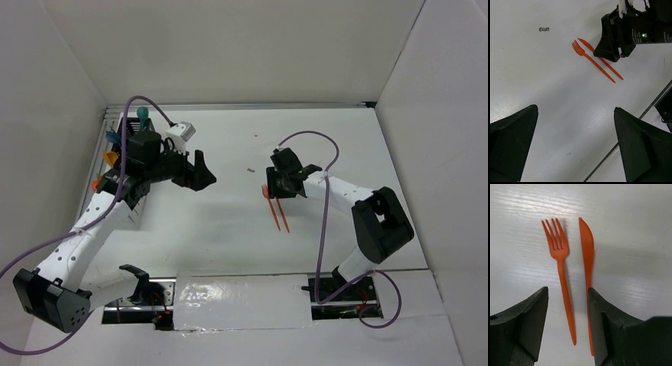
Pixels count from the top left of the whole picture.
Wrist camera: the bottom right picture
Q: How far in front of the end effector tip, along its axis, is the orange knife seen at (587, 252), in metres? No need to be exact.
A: About 0.05 metres.
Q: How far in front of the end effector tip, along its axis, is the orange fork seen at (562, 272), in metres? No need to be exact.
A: About 0.04 metres.
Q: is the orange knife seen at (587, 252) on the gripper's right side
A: Yes.
